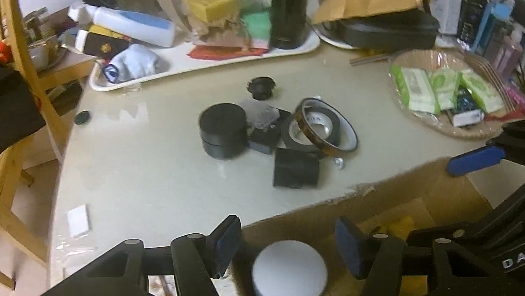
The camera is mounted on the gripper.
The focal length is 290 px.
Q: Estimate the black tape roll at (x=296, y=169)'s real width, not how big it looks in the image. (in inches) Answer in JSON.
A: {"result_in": 1.8}
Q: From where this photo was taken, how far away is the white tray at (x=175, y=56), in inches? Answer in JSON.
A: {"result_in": 18.3}
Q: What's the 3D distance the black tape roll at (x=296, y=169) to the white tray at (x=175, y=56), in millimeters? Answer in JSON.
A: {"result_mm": 341}
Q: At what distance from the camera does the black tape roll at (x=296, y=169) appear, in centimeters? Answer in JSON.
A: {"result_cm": 28.7}
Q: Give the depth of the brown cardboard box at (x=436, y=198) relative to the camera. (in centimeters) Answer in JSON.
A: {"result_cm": 28.2}
